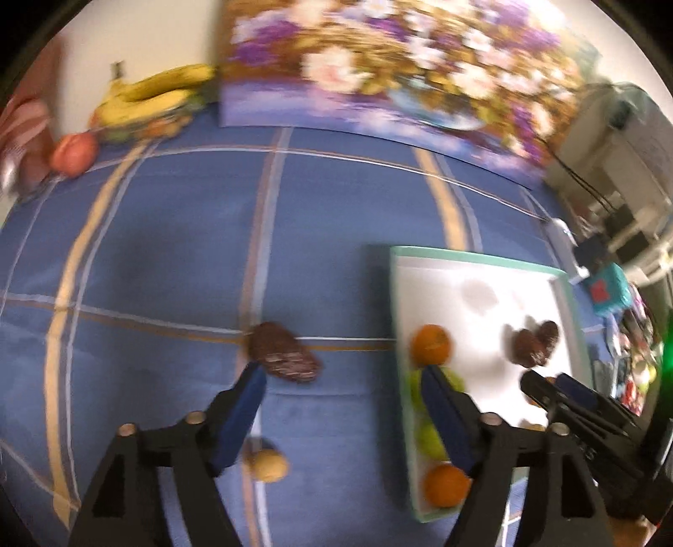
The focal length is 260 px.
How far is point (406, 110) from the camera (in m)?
0.292
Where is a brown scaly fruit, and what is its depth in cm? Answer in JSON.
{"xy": [285, 351], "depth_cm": 16.9}
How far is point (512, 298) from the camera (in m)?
0.260
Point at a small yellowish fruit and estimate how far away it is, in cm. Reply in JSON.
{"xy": [267, 463], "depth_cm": 14.1}
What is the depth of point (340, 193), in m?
0.264
